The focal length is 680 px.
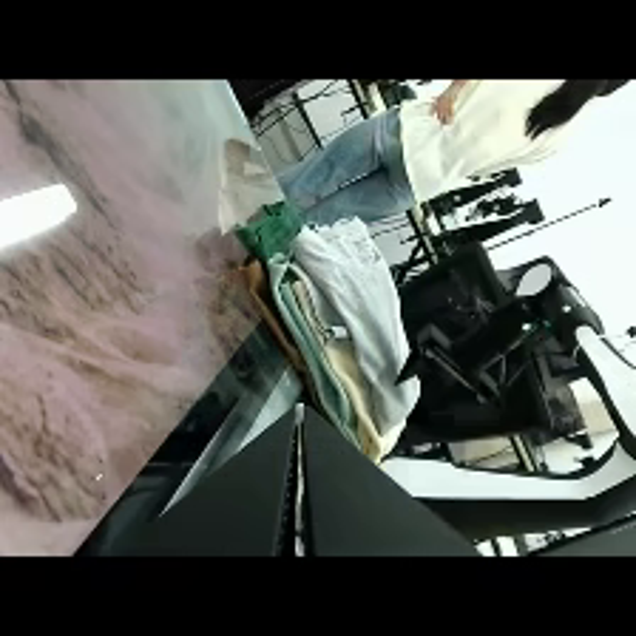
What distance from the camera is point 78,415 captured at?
0.564 m

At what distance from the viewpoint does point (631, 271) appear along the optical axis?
4530 mm

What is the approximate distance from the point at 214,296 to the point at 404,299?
1.055m

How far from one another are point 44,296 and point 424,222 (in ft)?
7.421

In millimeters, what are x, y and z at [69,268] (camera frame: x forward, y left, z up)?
(625, 207, 56)

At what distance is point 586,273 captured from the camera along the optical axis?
4.586m

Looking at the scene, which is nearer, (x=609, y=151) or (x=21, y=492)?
(x=21, y=492)

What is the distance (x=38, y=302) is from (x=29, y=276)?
23 mm

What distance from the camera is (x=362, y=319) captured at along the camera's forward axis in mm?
973

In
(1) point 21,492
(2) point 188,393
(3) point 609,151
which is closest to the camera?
(1) point 21,492

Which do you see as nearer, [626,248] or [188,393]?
[188,393]

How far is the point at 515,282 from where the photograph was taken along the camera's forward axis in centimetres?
170.4

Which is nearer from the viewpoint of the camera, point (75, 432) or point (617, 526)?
point (75, 432)

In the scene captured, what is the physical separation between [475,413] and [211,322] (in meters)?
1.056

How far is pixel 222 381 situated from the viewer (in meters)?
0.803

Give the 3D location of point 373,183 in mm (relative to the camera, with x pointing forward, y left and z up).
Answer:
(2402, -272, 514)

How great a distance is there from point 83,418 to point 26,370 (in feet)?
0.217

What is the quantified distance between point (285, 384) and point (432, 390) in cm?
91.0

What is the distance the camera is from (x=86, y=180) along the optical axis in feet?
2.304

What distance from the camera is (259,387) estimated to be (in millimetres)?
866

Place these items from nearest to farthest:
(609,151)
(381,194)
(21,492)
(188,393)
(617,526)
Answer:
(21,492), (188,393), (617,526), (381,194), (609,151)

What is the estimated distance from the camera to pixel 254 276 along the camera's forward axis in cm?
89.6

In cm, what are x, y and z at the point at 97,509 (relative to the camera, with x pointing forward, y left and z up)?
(54.5, 15.8, -14.5)
